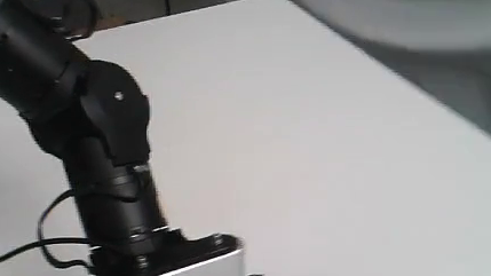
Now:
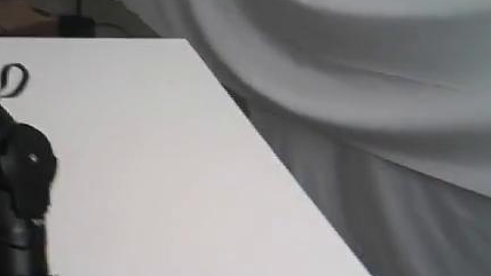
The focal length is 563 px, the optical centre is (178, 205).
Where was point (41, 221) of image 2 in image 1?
[145, 168]
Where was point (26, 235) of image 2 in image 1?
[132, 185]
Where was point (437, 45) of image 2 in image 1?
out of view
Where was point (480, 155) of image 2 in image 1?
out of view
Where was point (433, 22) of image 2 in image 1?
out of view
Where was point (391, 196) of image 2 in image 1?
out of view
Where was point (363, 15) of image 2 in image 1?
out of view
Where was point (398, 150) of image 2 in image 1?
out of view
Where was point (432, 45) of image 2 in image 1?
out of view
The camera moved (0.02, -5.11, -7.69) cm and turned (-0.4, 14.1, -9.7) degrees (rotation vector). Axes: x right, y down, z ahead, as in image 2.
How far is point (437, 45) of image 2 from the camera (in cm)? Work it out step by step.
Match in image 1: out of view, so can't triangulate
Depth by eye: about 110.9 cm
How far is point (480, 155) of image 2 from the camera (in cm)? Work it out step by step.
Match in image 1: out of view, so can't triangulate
Depth by eye: about 108.7 cm
